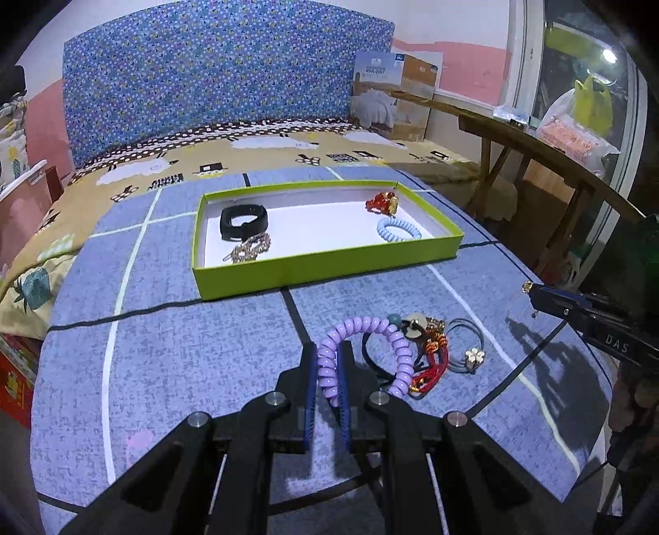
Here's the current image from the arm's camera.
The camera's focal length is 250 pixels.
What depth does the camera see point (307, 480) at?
I'd estimate 4.1 inches.
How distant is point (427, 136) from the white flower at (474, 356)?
Just about 61.3 inches.
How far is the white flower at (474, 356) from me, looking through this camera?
It's about 6.3 inches away.
